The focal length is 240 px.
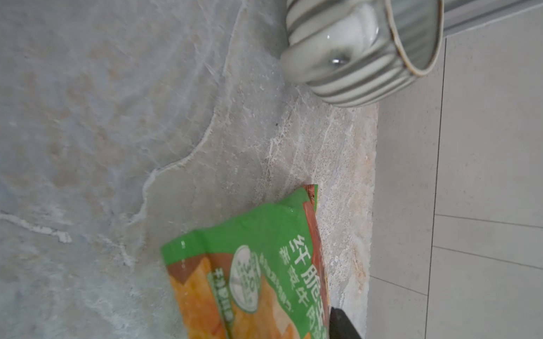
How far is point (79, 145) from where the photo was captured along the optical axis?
10.4 centimetres

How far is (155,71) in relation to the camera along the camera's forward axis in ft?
0.405

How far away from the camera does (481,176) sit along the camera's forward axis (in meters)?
0.246

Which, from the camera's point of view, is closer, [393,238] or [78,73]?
[78,73]

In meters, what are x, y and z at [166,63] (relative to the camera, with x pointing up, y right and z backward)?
(0.050, -0.053, -0.127)

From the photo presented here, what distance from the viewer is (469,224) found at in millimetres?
251

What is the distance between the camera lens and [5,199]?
0.090m

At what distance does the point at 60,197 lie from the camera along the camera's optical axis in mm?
100

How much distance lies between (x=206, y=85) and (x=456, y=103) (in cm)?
28.1

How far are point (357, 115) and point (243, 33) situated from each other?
140mm

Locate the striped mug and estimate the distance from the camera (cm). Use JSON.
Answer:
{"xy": [357, 82], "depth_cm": 14.7}

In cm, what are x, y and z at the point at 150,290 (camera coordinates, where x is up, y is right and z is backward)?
(-5.8, -6.2, -12.0)

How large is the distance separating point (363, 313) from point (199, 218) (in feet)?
0.753

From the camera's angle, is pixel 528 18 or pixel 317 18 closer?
pixel 317 18

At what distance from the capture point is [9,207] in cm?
9.1

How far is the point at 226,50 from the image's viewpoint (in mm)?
149

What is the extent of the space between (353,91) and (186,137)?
0.106 metres
